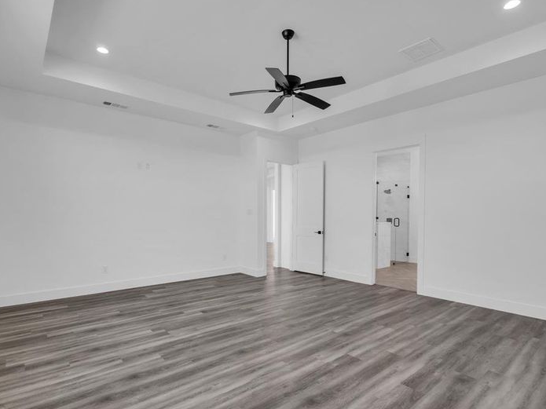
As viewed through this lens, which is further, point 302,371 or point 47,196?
point 47,196

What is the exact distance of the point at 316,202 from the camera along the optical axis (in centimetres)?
669

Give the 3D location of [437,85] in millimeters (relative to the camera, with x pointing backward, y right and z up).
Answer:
(-4274, 2237, 1617)

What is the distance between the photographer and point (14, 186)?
4303 mm

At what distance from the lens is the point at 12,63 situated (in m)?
3.59

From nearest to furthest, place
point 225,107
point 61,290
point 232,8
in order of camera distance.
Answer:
point 232,8
point 61,290
point 225,107

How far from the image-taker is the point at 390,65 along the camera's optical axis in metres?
4.30

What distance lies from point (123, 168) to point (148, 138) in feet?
2.39

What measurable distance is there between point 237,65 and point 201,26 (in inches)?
36.7

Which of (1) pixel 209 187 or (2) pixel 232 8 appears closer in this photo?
(2) pixel 232 8

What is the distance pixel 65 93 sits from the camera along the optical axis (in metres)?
4.47

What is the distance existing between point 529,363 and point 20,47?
234 inches

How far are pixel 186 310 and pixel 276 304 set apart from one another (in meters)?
1.28

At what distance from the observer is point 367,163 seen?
233 inches

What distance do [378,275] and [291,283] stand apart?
211 cm

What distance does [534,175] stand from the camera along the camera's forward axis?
409 centimetres

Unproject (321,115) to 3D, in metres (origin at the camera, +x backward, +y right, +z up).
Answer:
(-5.66, 0.89, 1.63)

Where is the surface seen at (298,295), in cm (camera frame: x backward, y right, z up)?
(-503, 42, -149)

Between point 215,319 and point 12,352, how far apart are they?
2.02 m

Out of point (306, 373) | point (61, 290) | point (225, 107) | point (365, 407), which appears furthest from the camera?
point (225, 107)

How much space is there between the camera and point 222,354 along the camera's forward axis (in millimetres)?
2896

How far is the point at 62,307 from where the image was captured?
4.21 metres
